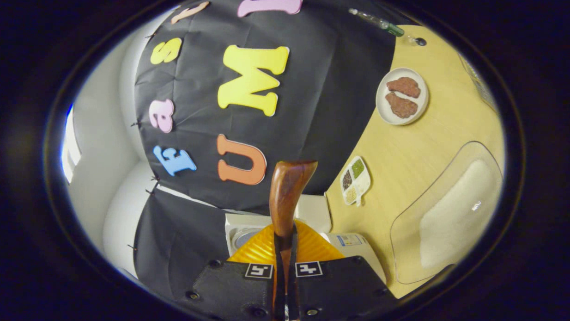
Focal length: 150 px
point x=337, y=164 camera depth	65.9 cm
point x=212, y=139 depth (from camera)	65.9 cm
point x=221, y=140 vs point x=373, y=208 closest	Point x=373, y=208
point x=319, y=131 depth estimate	59.0 cm
